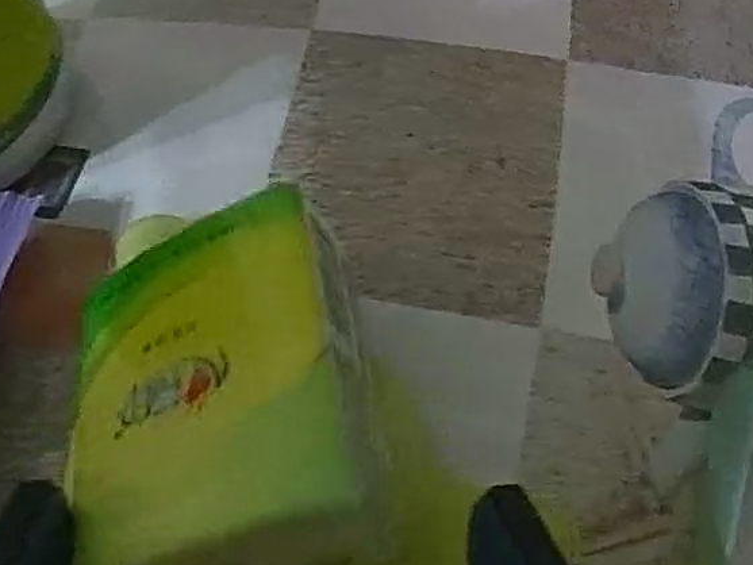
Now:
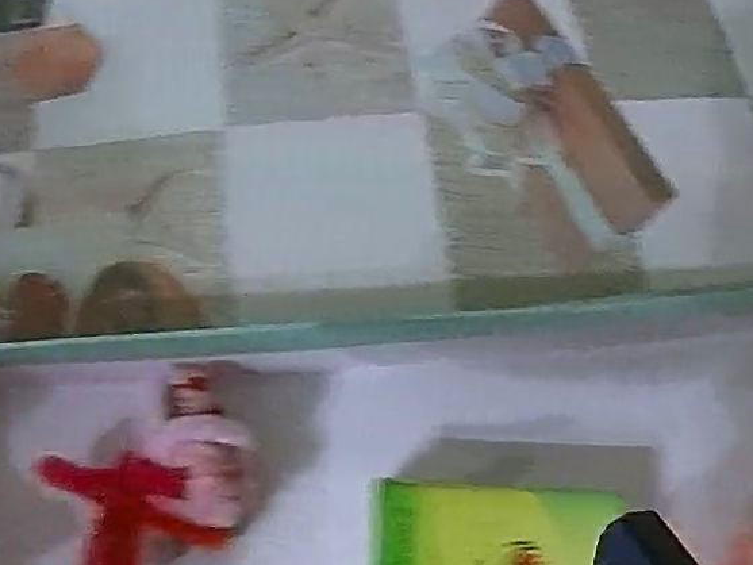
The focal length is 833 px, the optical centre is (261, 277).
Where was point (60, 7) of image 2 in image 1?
out of view
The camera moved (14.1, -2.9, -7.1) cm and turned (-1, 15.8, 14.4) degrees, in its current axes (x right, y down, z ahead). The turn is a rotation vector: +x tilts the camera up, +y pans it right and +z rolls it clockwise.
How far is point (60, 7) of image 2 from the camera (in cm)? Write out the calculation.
In image 1: out of view, so can't triangulate
Estimated depth ~ 28.2 cm
